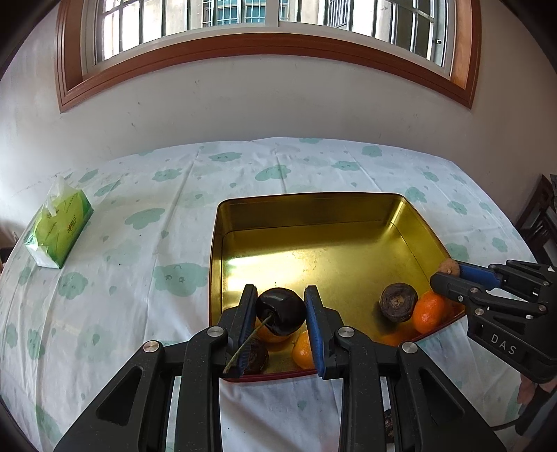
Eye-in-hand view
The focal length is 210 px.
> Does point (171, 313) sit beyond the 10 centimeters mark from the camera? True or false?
true
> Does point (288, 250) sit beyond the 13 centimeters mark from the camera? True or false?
true
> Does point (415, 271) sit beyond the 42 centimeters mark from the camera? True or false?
false
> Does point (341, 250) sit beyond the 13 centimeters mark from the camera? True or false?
true
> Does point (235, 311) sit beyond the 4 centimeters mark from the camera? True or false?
true
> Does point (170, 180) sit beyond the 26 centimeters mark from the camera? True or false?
true
